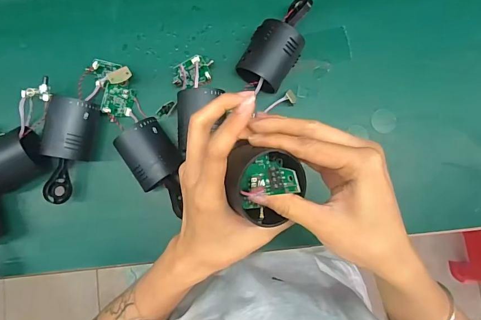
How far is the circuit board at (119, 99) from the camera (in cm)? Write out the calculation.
Opposite edges: (101, 102), (134, 102)
Real size ≈ 3.9 cm
Size in the image = 134 − 101 = 33 px
Focal length ≈ 350 px
Distance = focal length × real size / size in the image = 350 × 3.9 / 33 = 41.4 cm
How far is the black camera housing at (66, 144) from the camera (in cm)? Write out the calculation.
Opposite edges: (75, 97), (53, 204)
Real size ≈ 12.1 cm
Size in the image = √((75 − 53)² + (204 − 97)²) = 109 px
Distance = focal length × real size / size in the image = 350 × 12.1 / 109 = 38.9 cm
